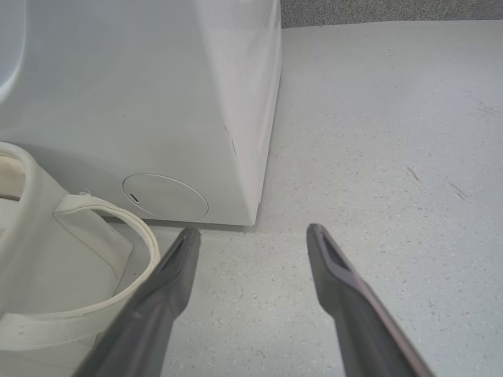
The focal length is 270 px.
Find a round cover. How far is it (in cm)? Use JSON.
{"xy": [165, 197], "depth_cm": 33.6}
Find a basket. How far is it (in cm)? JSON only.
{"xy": [31, 179], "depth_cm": 22.6}
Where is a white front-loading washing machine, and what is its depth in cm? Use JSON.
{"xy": [149, 97], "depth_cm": 21.1}
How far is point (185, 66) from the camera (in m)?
0.184
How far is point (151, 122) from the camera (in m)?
0.233
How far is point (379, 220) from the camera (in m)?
0.392
